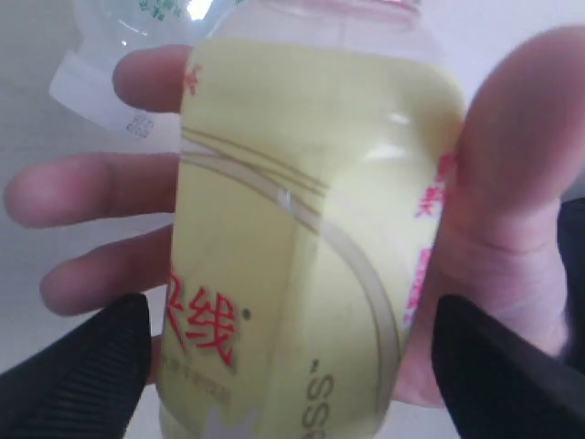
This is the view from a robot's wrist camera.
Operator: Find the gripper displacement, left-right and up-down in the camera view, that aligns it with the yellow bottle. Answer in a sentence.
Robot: That's 6mm to the right and 59mm up.
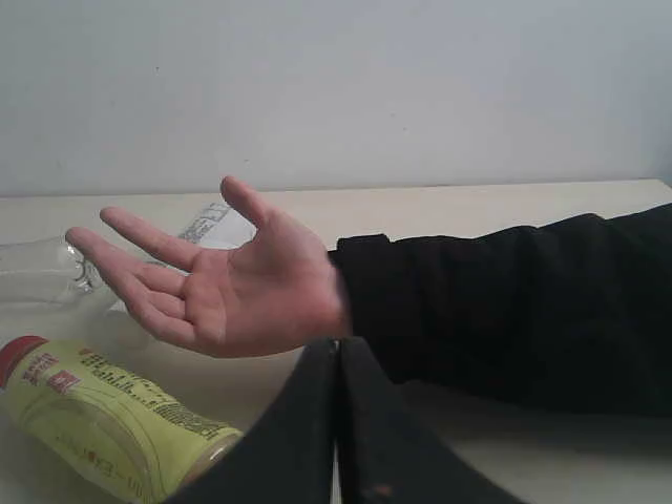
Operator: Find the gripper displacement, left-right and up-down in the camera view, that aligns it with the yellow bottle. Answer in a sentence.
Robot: That's 113mm to the left and 128mm down.
